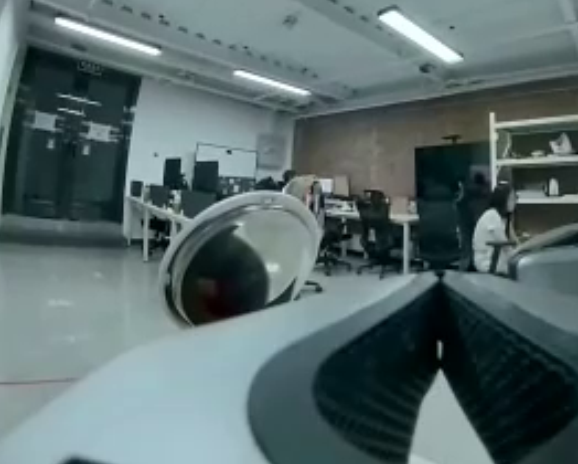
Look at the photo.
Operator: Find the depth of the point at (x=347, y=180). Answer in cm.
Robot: approx. 533.9 cm
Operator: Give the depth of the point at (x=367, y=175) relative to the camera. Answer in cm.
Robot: approx. 512.9 cm
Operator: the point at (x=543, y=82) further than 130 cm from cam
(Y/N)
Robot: Y
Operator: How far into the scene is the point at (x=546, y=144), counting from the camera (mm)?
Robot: approx. 2928 mm
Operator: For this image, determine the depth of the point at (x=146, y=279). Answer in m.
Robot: approx. 4.013 m
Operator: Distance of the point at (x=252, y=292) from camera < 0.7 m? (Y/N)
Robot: Y
